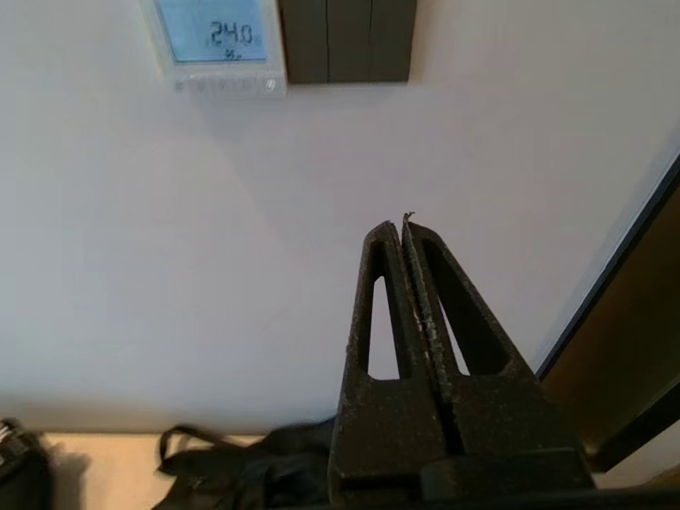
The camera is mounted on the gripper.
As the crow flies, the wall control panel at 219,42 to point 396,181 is 0.19 m.
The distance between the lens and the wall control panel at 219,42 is 0.30 m.
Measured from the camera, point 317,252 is 0.48 m away.
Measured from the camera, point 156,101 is 0.35 m away.
